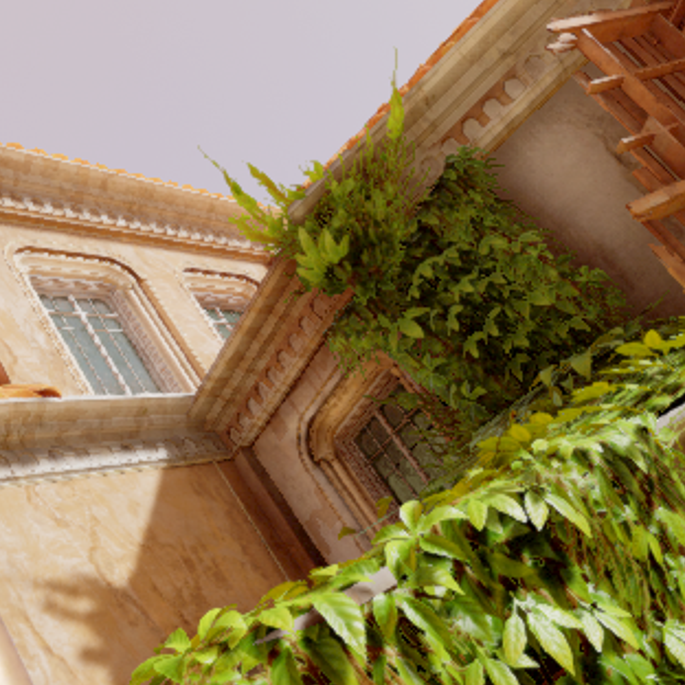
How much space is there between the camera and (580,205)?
240 inches

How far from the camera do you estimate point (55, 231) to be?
985 cm

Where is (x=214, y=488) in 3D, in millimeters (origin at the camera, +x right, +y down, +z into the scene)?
(-1352, 1620, 7678)

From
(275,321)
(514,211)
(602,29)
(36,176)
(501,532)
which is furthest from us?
(36,176)

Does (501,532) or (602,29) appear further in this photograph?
(602,29)

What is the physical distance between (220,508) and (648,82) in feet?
18.2

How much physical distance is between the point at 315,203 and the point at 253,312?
1.32 metres

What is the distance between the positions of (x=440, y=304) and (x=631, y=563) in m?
4.00

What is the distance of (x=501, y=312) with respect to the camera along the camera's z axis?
5866 millimetres

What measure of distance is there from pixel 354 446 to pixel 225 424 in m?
1.56

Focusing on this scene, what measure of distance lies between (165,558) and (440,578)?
5098mm

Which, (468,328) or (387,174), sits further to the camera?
(387,174)

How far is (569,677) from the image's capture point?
2045mm

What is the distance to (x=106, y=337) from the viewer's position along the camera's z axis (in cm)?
949

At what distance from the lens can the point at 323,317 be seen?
7236mm

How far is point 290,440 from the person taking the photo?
7.72 meters

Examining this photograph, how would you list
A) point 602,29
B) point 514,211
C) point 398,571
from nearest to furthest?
point 398,571
point 602,29
point 514,211

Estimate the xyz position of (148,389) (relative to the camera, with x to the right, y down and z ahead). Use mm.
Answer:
(-2334, 668, 9129)

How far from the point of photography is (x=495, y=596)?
7.08 ft

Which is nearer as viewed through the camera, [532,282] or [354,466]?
[532,282]

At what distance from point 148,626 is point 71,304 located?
4909 millimetres

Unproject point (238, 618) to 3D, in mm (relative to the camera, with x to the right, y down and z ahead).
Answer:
(-293, 786, 1940)

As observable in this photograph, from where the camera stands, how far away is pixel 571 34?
543 centimetres
